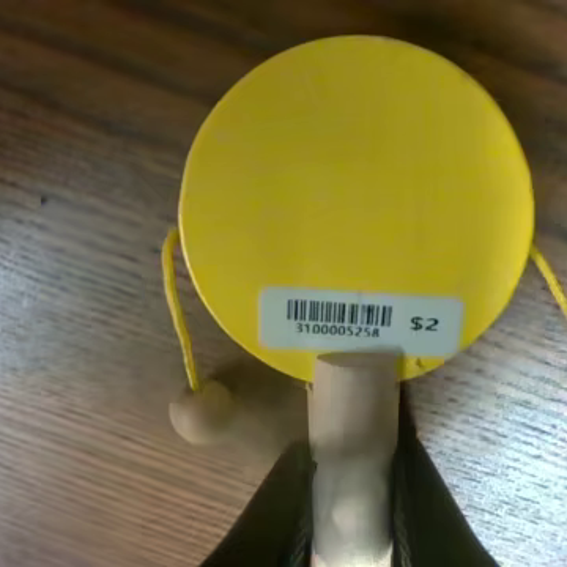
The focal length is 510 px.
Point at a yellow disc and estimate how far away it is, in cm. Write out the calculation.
Pixel: (355, 203)
Endpoints: (180, 210), (532, 204)
Size in pixels = √((532 - 180)² + (210 - 204)²) = 352 px
Real size ≈ 5.2 cm
Depth = focal length · real size / size in pixels = 510 · 5.2 / 352 = 7.5 cm
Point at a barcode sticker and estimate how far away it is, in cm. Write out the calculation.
Pixel: (314, 320)
Endpoints: (259, 317), (461, 326)
Size in pixels = √((461 - 259)² + (326 - 317)²) = 202 px
Real size ≈ 3.1 cm
Depth = focal length · real size / size in pixels = 510 · 3.1 / 202 = 7.8 cm
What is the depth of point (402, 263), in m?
0.08
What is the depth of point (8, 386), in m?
0.11
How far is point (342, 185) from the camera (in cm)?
7.4
